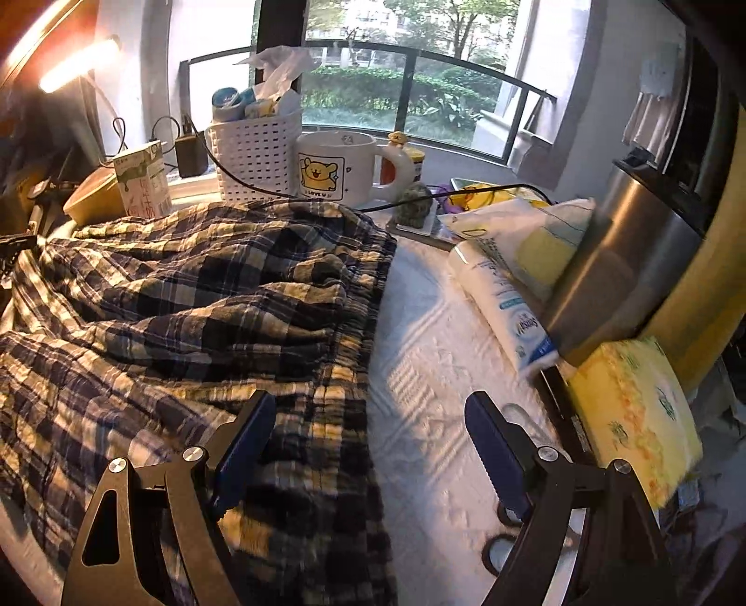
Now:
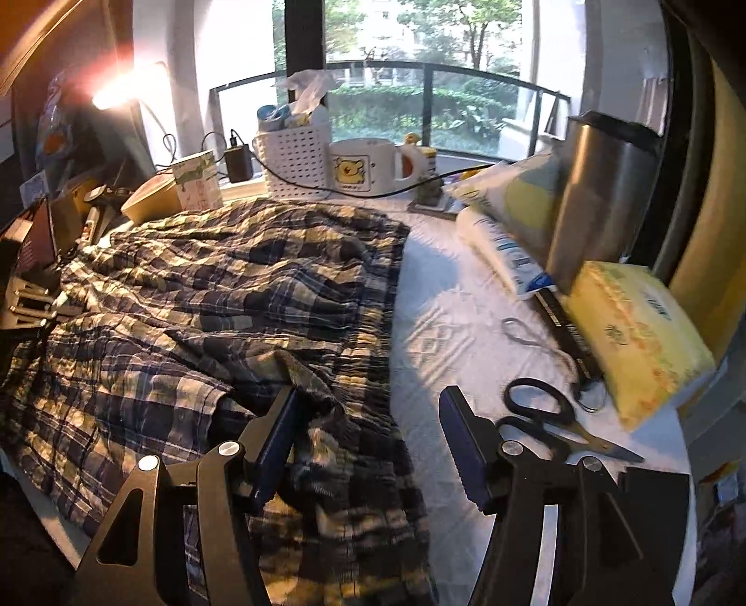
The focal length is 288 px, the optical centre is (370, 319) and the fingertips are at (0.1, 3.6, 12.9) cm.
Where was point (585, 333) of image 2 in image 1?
[588, 427]
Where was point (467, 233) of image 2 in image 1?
[462, 276]
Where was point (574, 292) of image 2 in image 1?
[581, 371]
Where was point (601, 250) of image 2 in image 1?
[617, 324]
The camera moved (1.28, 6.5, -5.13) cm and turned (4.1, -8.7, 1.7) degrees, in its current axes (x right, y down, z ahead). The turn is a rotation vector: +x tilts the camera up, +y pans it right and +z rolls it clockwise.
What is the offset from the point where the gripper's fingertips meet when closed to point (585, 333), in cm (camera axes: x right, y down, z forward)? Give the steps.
Same point in image 1: (588, 427)
Lens distortion: too large to triangulate
Depth ≈ 17.1 cm
Right of the camera ≈ 16.1 cm
Down from the camera ≈ 1.1 cm
From the fingertips = (right, down, depth) − fingertips = (16.1, 1.1, 17.1) − (0.1, 3.6, 12.9) = (16.0, -2.5, 4.2) cm
Between the fingers? no
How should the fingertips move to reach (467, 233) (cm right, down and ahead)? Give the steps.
Same point in image 1: (462, 276)
Lens distortion: too large to triangulate
Depth ≈ 27.5 cm
Right of the camera ≈ 9.9 cm
Down from the camera ≈ -8.8 cm
From the fingertips = (right, down, depth) − fingertips = (9.9, -8.8, 27.5) − (0.1, 3.6, 12.9) = (9.8, -12.4, 14.6) cm
Between the fingers? no
